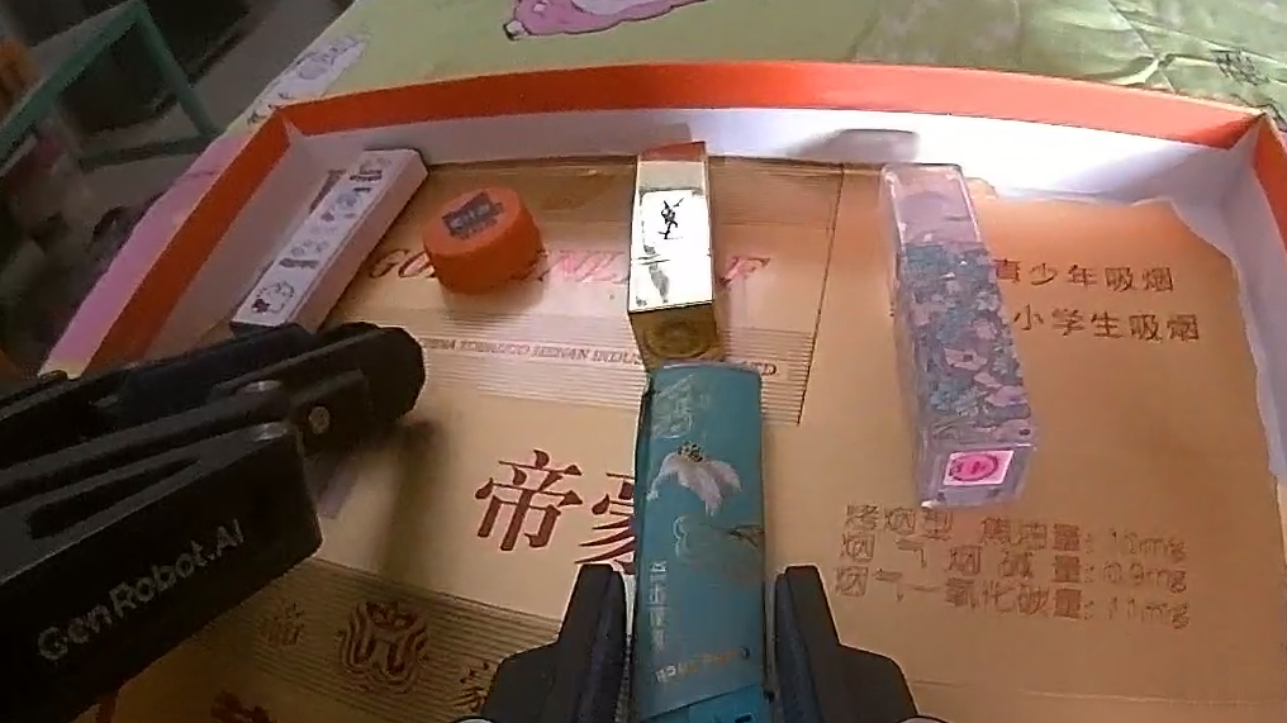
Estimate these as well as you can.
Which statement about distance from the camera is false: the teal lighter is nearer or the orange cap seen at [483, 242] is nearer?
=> the orange cap is nearer
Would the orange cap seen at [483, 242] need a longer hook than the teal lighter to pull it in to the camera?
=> yes
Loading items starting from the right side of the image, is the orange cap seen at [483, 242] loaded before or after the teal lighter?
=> after
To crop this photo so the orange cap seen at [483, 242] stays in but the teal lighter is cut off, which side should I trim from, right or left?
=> right
